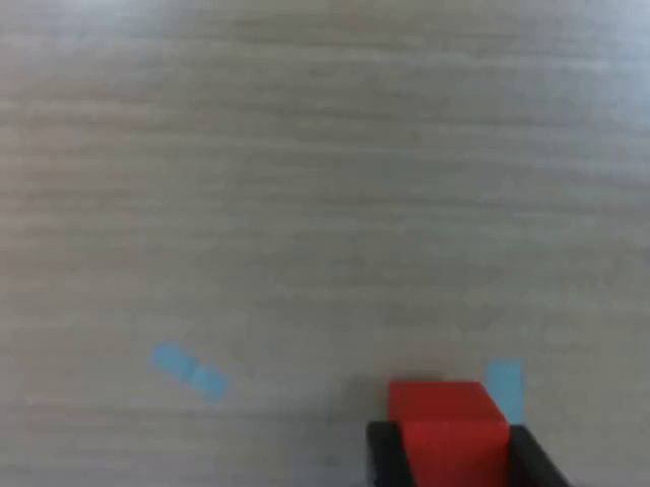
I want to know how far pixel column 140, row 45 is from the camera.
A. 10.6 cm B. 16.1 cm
B

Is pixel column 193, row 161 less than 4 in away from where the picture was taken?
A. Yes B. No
B

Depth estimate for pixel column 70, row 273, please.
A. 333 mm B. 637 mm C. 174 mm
C

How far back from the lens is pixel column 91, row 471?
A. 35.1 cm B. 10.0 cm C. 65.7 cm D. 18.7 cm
D

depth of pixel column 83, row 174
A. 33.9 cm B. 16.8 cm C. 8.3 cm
B

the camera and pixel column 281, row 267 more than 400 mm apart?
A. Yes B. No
B

